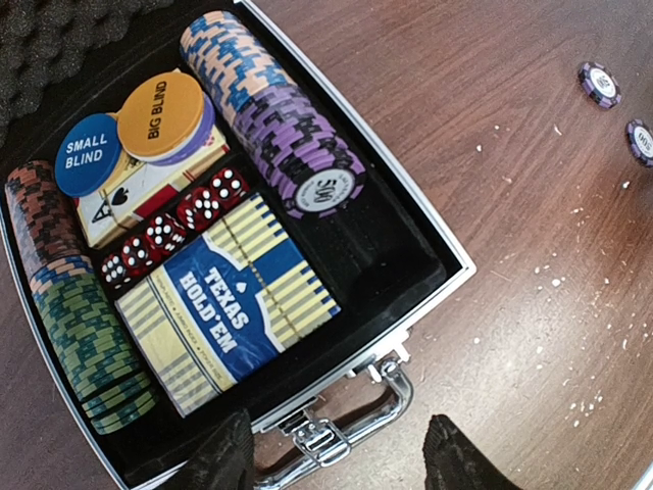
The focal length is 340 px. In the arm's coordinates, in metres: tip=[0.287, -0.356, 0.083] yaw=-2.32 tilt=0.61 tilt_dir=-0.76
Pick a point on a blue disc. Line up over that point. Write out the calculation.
Blue disc: at (89, 152)
Where the gripper would land: (338, 387)
Gap right in the picture ≈ -0.133 m
Gap up in the picture ≈ 0.115 m
Picture right, in the arm's axes = (cos(yaw), sin(yaw)) = (cos(-2.32), sin(-2.32)) = (-0.681, -0.732)
Picture up, in the arm's axes = (-sin(yaw), cos(yaw)) = (0.732, -0.681)
Move = gap right × picture right + gap up × picture up = -0.133 × (-0.681, -0.732) + 0.115 × (0.732, -0.681) = (0.175, 0.019) m
New position = tip + move = (0.287, -0.356) + (0.175, 0.019) = (0.462, -0.337) m
Distance to move = √(0.175² + 0.019²) = 0.176 m
Lined up already (within 0.02 m)? 0.176 ≥ 0.02, so no
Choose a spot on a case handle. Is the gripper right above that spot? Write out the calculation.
Case handle: at (322, 443)
Where the gripper would land: (338, 387)
Gap right in the picture ≈ -0.007 m
Gap up in the picture ≈ -0.025 m
Picture right, in the arm's axes = (cos(yaw), sin(yaw)) = (cos(-2.32), sin(-2.32)) = (-0.681, -0.732)
Picture up, in the arm's axes = (-sin(yaw), cos(yaw)) = (0.732, -0.681)
Move = gap right × picture right + gap up × picture up = -0.007 × (-0.681, -0.732) + (-0.025) × (0.732, -0.681) = (-0.014, 0.022) m
New position = tip + move = (0.287, -0.356) + (-0.014, 0.022) = (0.273, -0.334) m
Distance to move = √((-0.014)² + 0.022²) = 0.026 m
Lined up (within 0.02 m)? 0.026 ≥ 0.02, so no
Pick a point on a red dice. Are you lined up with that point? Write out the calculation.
Red dice: at (164, 234)
Where the gripper would land: (338, 387)
Gap right in the picture ≈ -0.084 m
Gap up in the picture ≈ 0.073 m
Picture right, in the arm's axes = (cos(yaw), sin(yaw)) = (cos(-2.32), sin(-2.32)) = (-0.681, -0.732)
Picture up, in the arm's axes = (-sin(yaw), cos(yaw)) = (0.732, -0.681)
Move = gap right × picture right + gap up × picture up = -0.084 × (-0.681, -0.732) + 0.073 × (0.732, -0.681) = (0.111, 0.012) m
New position = tip + move = (0.287, -0.356) + (0.111, 0.012) = (0.398, -0.344) m
Distance to move = √(0.111² + 0.012²) = 0.112 m
Lined up (within 0.02 m)? 0.112 ≥ 0.02, so no
